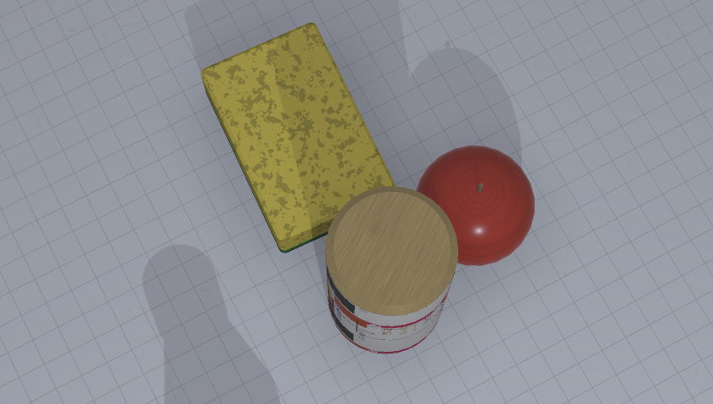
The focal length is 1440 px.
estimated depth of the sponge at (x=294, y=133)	82.0 cm
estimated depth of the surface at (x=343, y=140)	81.9 cm
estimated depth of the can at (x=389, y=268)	70.9 cm
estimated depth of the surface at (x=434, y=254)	71.1 cm
